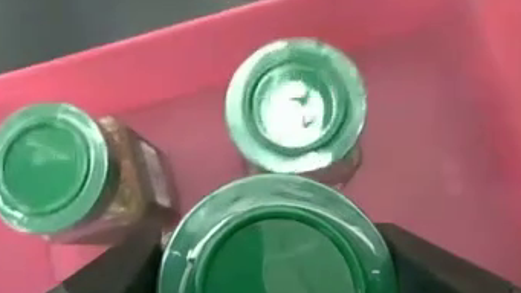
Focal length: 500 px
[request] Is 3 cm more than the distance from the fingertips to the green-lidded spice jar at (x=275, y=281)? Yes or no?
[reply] yes
